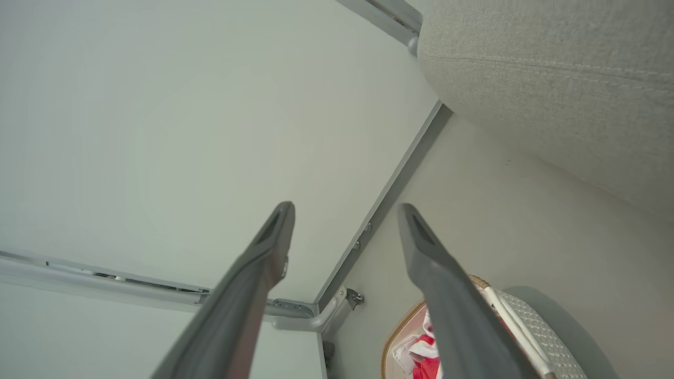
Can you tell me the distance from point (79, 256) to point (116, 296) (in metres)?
0.185

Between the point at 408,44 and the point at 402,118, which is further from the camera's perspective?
the point at 402,118

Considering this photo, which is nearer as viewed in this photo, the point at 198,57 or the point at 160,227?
the point at 198,57

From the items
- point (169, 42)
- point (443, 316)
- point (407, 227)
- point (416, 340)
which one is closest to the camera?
point (443, 316)

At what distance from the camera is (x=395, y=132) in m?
0.742

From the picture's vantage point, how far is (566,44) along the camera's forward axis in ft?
0.583

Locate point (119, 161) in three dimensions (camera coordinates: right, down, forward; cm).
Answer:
(-55.7, -7.0, 64.6)

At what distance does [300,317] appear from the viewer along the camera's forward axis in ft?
3.165

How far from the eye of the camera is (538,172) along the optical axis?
19.16 inches

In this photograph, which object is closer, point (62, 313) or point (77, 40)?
point (77, 40)

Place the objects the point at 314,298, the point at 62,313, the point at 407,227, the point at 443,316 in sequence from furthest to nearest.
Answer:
the point at 314,298 > the point at 62,313 > the point at 407,227 > the point at 443,316

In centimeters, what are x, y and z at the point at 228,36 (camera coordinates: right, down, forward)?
(-24.2, -34.0, 56.8)

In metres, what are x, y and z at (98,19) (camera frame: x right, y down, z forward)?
(-0.494, -0.352, 0.505)

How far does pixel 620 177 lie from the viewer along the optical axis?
0.218 m

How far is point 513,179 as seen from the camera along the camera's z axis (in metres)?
0.530

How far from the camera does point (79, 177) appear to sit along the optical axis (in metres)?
0.642

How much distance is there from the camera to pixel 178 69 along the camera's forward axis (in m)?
0.579

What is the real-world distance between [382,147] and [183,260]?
0.726 m

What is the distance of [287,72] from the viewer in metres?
0.624

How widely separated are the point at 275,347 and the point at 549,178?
0.847 metres

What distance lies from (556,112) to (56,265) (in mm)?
1132

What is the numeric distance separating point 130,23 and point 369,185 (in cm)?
70.0

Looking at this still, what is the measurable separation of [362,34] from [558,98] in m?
0.521
